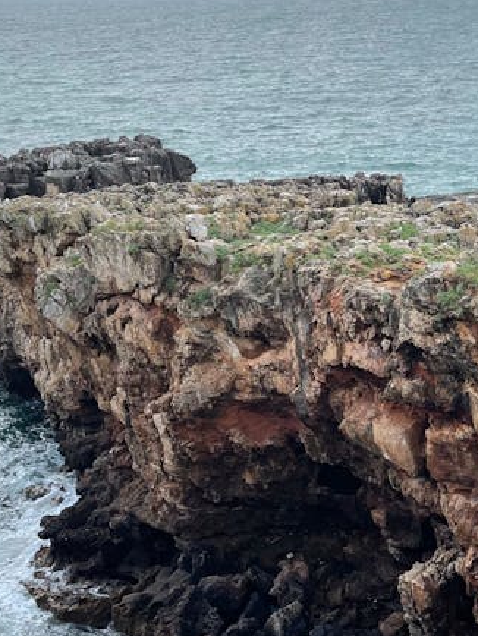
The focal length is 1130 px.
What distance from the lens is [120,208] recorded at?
42.0 metres

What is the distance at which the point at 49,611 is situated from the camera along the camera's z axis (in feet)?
111

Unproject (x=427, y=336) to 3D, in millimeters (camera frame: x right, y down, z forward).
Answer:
(3799, 375, 22762)

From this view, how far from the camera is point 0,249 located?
155 ft

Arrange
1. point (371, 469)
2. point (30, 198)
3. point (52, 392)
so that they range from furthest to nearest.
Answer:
point (30, 198), point (52, 392), point (371, 469)

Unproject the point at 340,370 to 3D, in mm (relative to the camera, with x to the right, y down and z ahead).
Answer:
(2367, 1214, 26194)

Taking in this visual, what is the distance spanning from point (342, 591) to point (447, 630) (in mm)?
5535

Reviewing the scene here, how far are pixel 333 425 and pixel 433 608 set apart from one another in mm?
5414

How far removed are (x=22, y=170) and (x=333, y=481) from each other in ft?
127

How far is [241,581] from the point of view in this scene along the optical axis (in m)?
31.0

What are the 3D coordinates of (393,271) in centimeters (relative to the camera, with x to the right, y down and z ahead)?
(355, -104, 2601)

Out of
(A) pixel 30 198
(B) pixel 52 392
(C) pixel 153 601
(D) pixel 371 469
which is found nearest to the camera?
(D) pixel 371 469

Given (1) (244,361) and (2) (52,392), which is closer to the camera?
(1) (244,361)

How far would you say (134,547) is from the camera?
115 ft

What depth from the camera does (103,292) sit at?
3583cm

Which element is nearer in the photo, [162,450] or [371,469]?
[371,469]

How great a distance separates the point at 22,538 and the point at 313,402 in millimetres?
15775

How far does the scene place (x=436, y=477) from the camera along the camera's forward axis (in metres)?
24.0

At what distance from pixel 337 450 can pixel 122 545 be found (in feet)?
33.1

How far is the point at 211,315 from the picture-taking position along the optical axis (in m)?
30.0

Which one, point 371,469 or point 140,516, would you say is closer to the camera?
point 371,469

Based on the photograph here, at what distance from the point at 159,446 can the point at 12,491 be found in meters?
11.9

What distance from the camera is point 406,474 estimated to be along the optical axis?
82.0 feet
